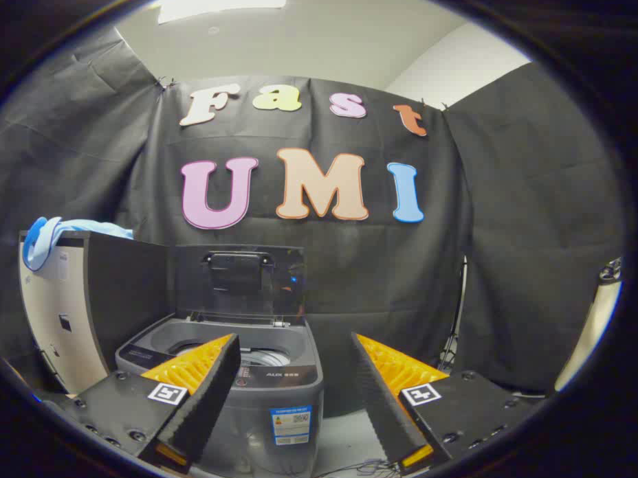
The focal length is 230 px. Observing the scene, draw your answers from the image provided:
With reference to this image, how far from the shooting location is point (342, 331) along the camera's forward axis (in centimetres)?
73.2

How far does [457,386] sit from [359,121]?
1.051 metres

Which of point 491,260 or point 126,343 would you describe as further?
point 491,260

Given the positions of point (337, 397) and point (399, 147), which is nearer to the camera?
point (337, 397)

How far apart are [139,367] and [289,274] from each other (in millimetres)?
417

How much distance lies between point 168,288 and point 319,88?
1.154 metres

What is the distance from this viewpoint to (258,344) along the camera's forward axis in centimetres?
42.0

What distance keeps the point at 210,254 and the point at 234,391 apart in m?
0.381

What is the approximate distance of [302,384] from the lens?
28.4 cm

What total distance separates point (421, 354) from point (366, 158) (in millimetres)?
1003

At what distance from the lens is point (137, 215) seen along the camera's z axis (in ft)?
2.188

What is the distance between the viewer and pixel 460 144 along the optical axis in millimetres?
941

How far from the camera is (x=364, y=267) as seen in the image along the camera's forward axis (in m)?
0.772

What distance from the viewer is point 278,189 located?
73.6cm

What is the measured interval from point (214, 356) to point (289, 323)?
1.470 ft

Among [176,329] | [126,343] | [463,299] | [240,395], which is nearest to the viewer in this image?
[240,395]

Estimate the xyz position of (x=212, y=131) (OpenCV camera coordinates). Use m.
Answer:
(-0.425, -0.517, 0.749)

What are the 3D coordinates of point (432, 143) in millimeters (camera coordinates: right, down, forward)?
(584, -560, 937)

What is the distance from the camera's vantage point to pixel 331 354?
0.715 metres

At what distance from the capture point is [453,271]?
0.867 metres

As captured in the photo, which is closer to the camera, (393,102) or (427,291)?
(427,291)

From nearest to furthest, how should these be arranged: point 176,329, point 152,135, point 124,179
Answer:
point 176,329 → point 124,179 → point 152,135

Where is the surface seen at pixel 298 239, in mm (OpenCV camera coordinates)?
(-66, 1, 738)
